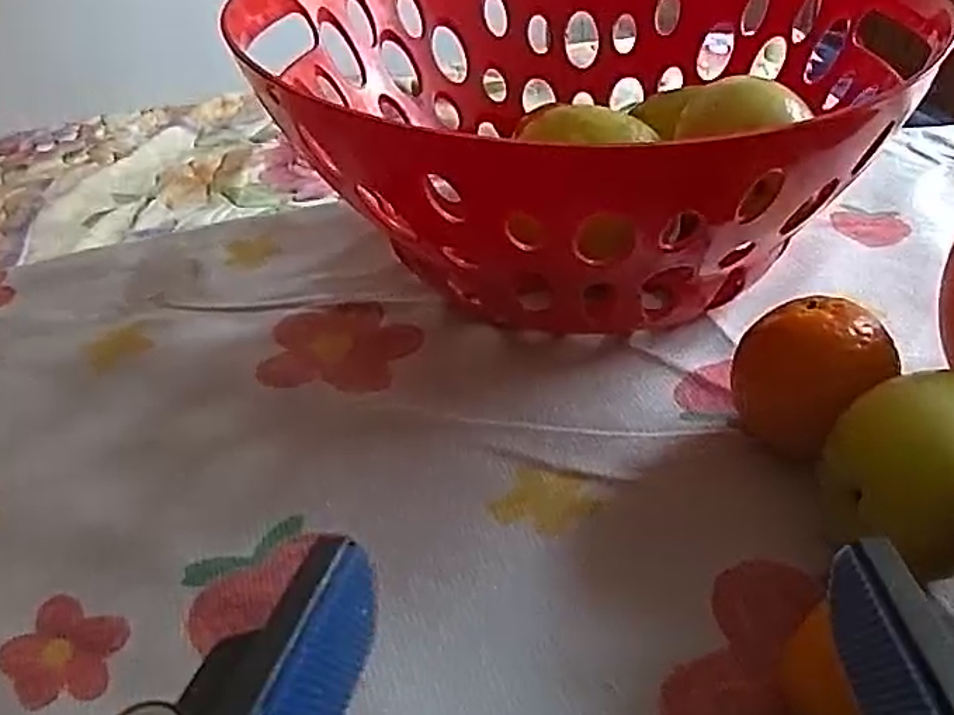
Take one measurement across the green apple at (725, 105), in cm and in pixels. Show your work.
Physical size ≈ 3.8 cm
Edge pixels: (681, 111), (800, 97)
Size in the image = sqrt((800 - 681)^2 + (111 - 97)^2) = 120 px
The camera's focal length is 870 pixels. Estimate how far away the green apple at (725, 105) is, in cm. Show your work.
Depth = focal length * physical size / size in the image = 870 * 3.8 / 120 = 27.6 cm
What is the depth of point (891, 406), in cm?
18.2
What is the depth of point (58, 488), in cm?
21.2
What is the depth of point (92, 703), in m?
0.157
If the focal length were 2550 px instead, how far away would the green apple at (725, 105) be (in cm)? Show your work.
Depth = focal length * physical size / size in the image = 2550 * 3.8 / 120 = 80.8 cm
